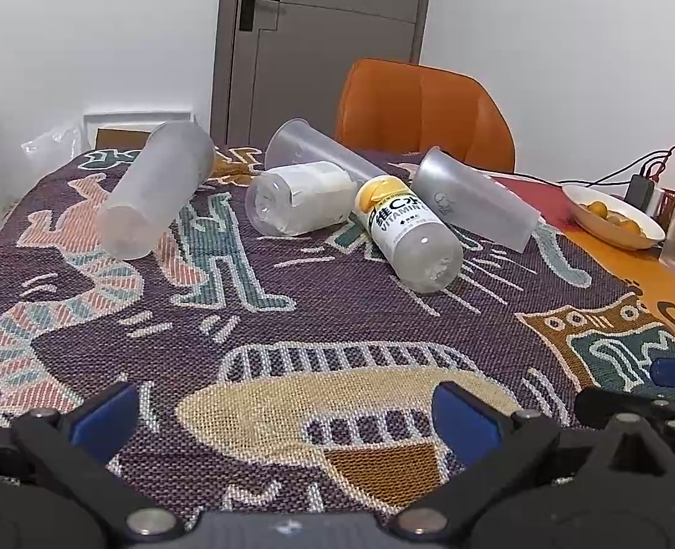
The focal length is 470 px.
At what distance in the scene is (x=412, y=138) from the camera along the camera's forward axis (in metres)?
1.042

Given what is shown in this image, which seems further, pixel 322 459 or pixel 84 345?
pixel 84 345

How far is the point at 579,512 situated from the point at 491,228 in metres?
0.485

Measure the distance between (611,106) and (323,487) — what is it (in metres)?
1.182

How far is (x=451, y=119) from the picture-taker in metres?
1.050

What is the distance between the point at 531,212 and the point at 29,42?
5.959ft

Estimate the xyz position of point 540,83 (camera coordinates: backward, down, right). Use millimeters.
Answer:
(-1224, -572, 629)

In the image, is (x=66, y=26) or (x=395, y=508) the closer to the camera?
(x=395, y=508)

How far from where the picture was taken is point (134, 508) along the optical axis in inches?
2.33

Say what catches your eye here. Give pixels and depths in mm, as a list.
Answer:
- woven cloth (231, 333): 314 mm
- white-labelled bottle (301, 199): 417 mm
- orange chair (422, 112): 1040 mm
- back cup (317, 147): 522 mm
- yellow-labelled vitamin bottle (407, 234): 385 mm

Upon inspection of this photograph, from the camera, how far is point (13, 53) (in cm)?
132.0

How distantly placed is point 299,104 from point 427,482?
1808 millimetres

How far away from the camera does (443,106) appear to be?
104.1cm

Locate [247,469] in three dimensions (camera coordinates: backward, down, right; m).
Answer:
(-0.223, 0.101, -0.045)

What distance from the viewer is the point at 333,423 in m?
0.261

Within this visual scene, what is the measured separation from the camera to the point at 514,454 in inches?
3.20

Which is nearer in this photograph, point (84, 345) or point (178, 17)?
point (84, 345)

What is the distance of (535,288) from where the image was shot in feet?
1.445
